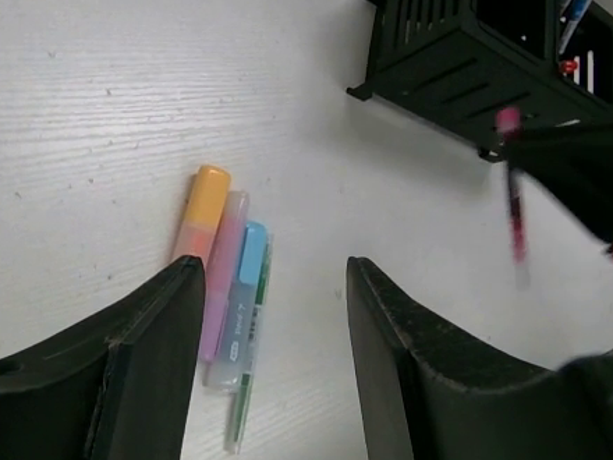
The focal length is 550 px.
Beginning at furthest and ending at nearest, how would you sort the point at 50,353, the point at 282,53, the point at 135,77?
1. the point at 282,53
2. the point at 135,77
3. the point at 50,353

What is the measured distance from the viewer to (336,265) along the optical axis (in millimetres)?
436

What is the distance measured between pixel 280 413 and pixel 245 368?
0.154 ft

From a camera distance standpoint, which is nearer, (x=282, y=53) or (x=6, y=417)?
(x=6, y=417)

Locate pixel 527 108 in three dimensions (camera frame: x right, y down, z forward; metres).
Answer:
(0.176, -0.098, 0.434)

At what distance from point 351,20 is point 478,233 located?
233 mm

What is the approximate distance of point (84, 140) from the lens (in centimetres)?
34.2

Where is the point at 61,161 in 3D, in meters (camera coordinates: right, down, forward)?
(-0.152, -0.043, 0.334)

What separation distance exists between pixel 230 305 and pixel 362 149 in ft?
0.589

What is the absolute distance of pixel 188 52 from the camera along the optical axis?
0.388 meters

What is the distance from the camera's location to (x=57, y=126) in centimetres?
33.5

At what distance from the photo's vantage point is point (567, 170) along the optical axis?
308mm

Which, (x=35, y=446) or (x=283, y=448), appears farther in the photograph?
(x=283, y=448)

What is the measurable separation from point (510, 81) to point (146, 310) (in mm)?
372

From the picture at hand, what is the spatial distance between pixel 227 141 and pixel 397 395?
0.338m

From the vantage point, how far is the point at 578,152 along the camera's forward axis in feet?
0.977

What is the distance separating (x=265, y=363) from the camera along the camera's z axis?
0.392 meters

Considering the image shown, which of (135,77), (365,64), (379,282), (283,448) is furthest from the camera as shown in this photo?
(365,64)

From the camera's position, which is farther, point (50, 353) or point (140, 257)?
point (140, 257)

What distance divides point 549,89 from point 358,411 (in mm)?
284

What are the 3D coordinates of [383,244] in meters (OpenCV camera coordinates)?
(0.065, 0.012, 0.464)

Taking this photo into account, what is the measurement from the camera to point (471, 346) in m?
0.085

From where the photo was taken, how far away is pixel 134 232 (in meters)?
0.353
